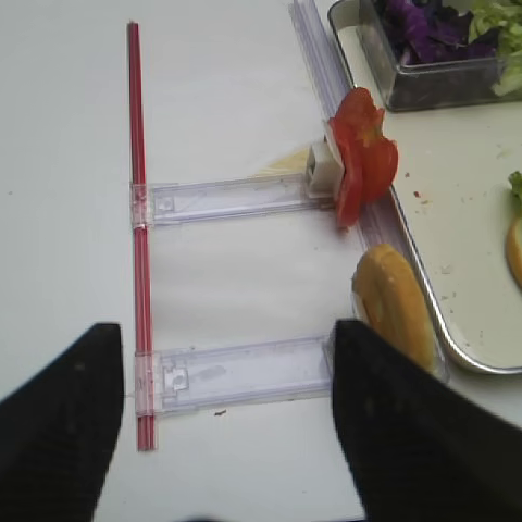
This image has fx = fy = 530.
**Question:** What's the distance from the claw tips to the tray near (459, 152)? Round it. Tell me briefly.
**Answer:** It measures 14 inches.

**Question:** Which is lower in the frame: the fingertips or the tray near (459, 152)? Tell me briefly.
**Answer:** The fingertips are lower in the frame.

